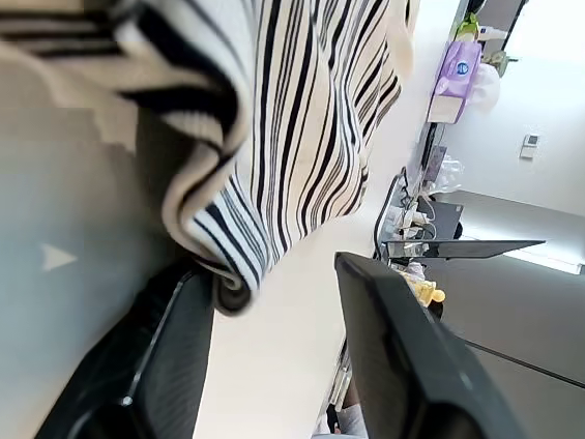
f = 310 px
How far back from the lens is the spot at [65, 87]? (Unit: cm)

5.1 centimeters

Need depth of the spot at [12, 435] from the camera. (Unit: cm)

5.7 centimeters

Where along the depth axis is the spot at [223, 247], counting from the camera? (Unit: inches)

2.9 inches

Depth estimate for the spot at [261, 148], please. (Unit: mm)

97 millimeters

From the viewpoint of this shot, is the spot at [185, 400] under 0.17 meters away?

yes

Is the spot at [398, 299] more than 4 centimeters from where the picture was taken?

yes

